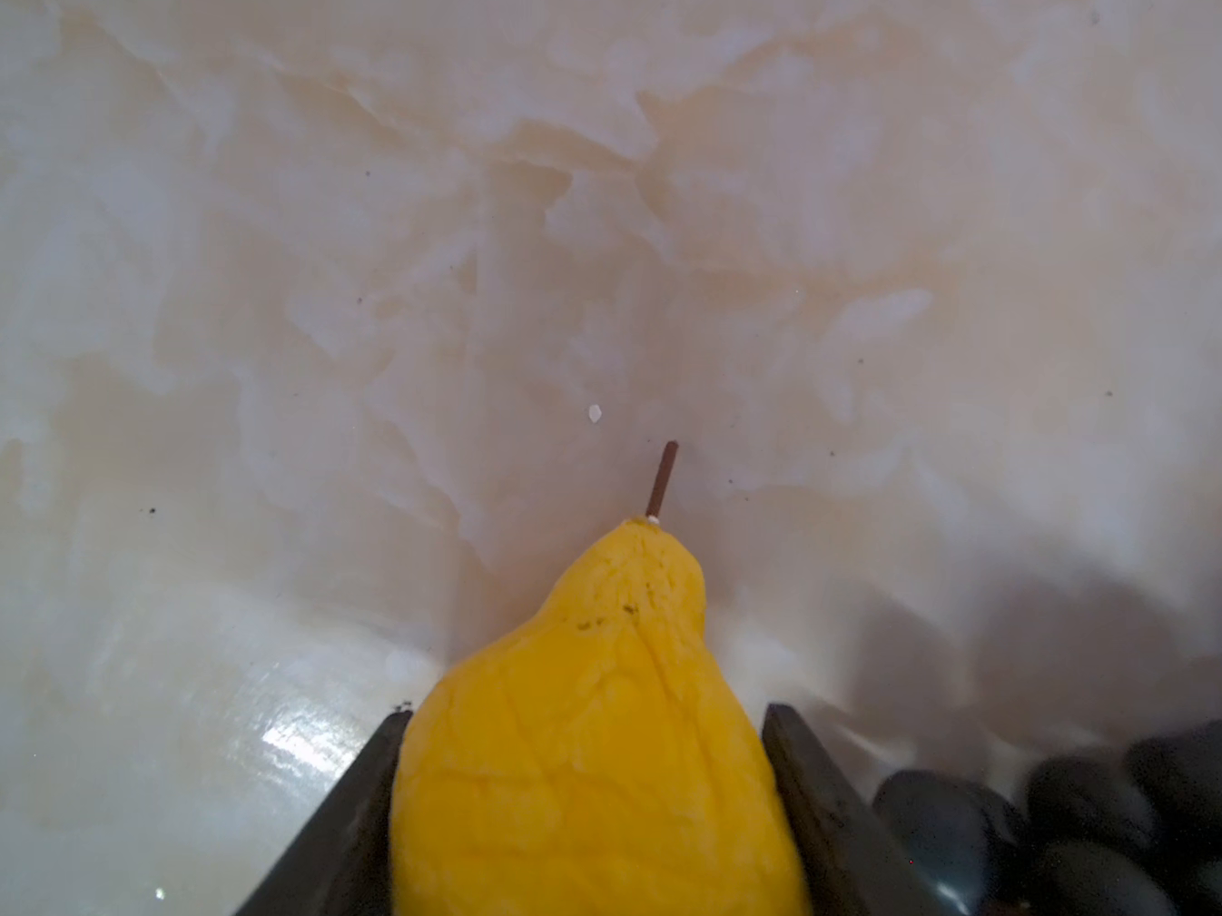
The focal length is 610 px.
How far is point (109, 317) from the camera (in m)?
0.099
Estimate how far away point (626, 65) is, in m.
0.100
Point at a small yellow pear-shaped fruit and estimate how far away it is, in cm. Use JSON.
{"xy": [588, 819], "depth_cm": 6.6}
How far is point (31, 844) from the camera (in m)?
0.108
